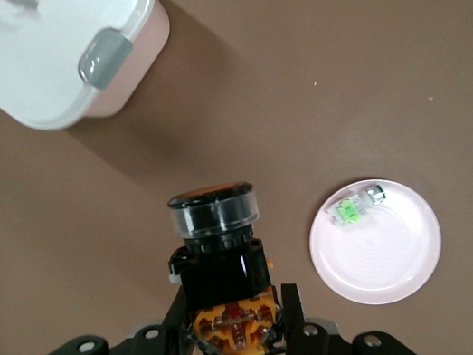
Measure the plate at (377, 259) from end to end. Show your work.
Actual size ≈ 18.6 cm
Edges: (310, 241), (440, 241)
Size in pixels = 440 − 310 = 130 px
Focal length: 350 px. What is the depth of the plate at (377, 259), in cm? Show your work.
Distance = focal length × actual size ÷ size in pixels = 350 × 18.6 ÷ 130 = 50.1 cm
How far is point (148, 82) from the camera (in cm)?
53.6
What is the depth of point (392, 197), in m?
0.509
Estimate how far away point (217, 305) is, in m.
0.131
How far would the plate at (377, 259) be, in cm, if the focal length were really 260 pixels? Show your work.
Distance = focal length × actual size ÷ size in pixels = 260 × 18.6 ÷ 130 = 37.2 cm
